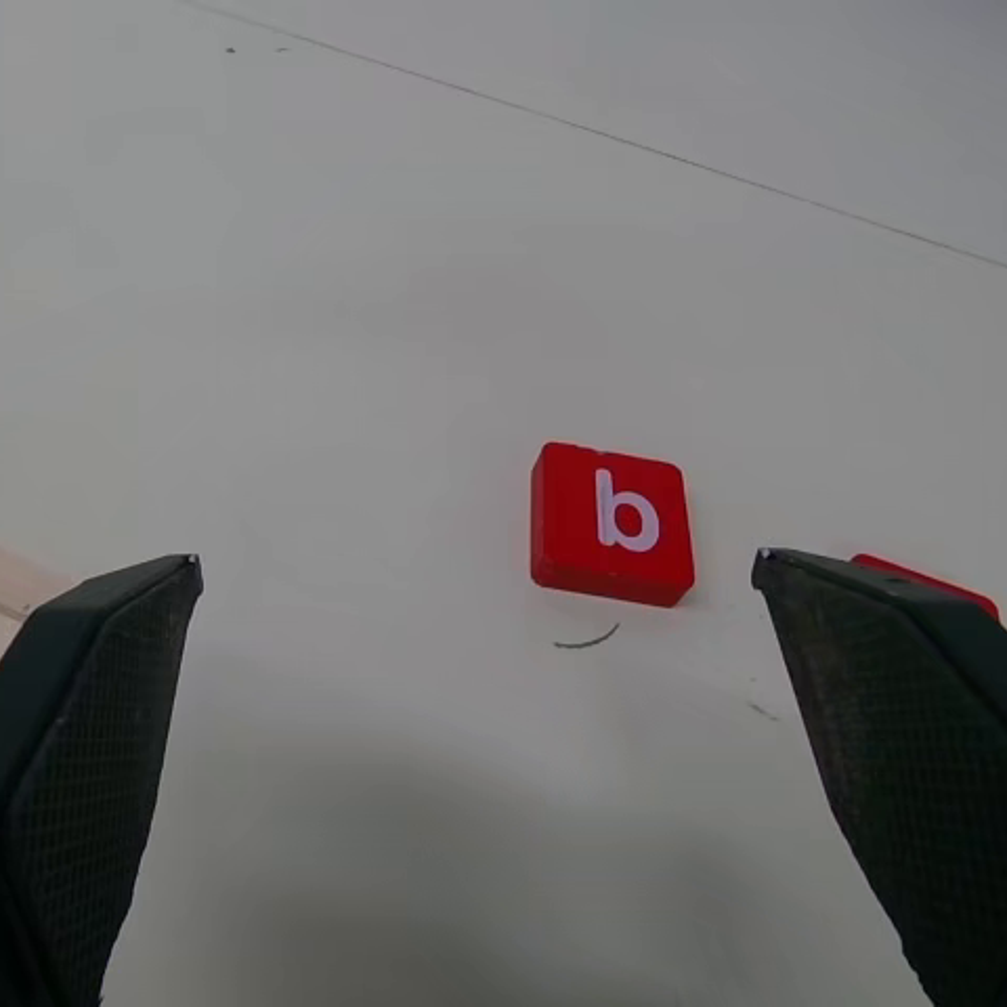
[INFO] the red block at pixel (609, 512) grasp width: 4 cm.
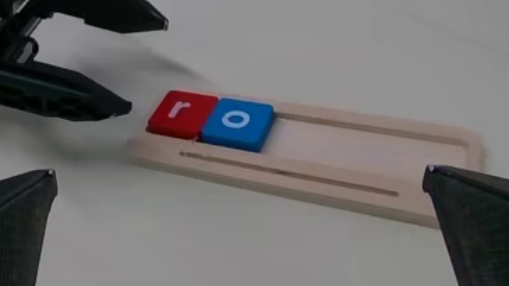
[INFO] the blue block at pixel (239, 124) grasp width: 3 cm.
